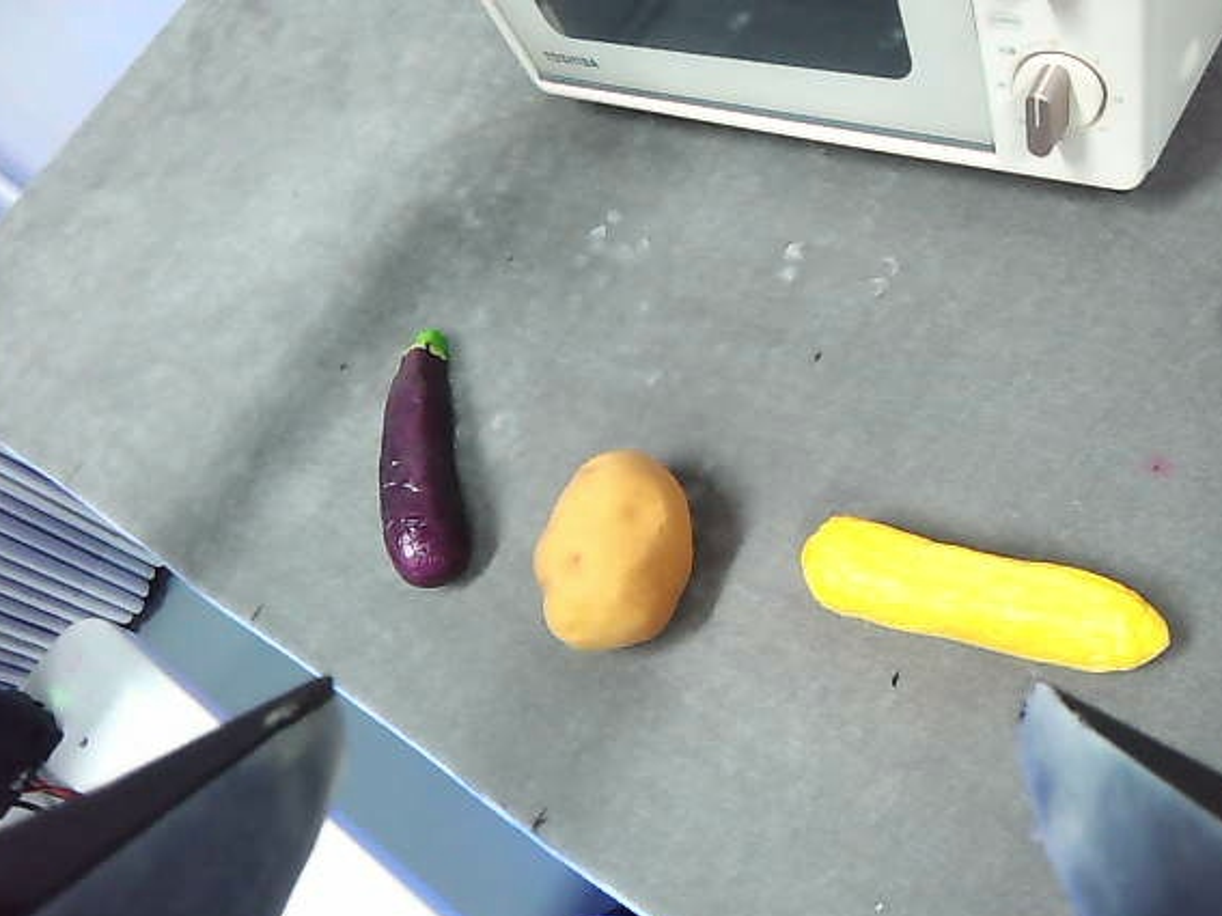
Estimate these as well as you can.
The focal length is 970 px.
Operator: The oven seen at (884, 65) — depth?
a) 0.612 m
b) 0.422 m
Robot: b
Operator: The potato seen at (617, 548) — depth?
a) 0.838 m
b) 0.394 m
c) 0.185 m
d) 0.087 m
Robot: b
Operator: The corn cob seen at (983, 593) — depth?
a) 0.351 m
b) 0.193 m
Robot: a
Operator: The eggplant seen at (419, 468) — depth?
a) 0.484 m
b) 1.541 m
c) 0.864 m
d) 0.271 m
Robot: a
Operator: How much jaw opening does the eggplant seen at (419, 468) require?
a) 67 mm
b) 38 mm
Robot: b
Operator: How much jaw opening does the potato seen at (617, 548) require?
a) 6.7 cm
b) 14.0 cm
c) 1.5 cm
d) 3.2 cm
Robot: a
